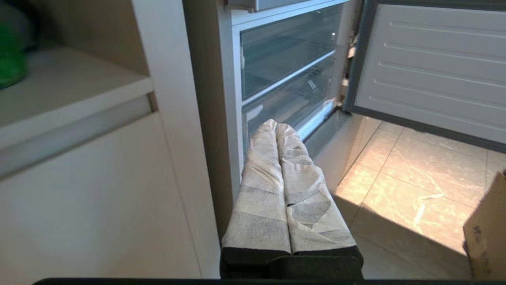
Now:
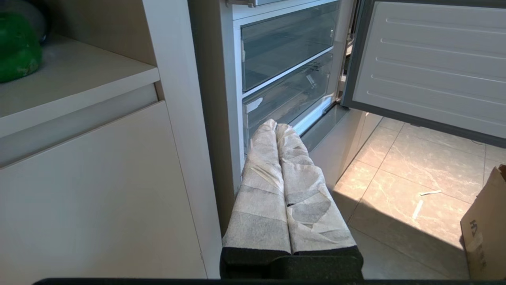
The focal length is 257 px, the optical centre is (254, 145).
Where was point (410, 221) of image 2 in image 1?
[412, 226]
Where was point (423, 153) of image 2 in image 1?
[425, 156]
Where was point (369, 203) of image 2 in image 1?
[370, 208]
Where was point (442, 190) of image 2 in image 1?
[444, 194]
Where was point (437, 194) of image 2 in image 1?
[439, 198]
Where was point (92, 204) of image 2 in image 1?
[80, 225]
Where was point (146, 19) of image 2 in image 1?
[138, 26]
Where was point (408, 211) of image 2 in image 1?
[410, 216]
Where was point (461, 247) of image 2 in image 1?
[464, 253]
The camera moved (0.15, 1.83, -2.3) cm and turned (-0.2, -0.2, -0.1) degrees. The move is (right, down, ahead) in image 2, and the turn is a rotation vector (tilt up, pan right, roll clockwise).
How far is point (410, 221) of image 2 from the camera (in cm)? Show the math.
In image 1: (412, 226)
Lens distortion: small
Corrected for the turn = (412, 226) rotated by (0.2, 0.2, 0.1) degrees = (413, 225)
Disparity in y = 225 - 221 = 4 px, too small to triangulate
Depth ≈ 138.9 cm
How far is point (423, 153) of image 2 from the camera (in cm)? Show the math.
In image 1: (425, 156)
Lens distortion: small
Corrected for the turn = (425, 156) rotated by (0.2, 0.2, 0.1) degrees = (426, 155)
Disparity in x = 426 - 423 = 3 px, too small to triangulate
Depth ≈ 181.2 cm
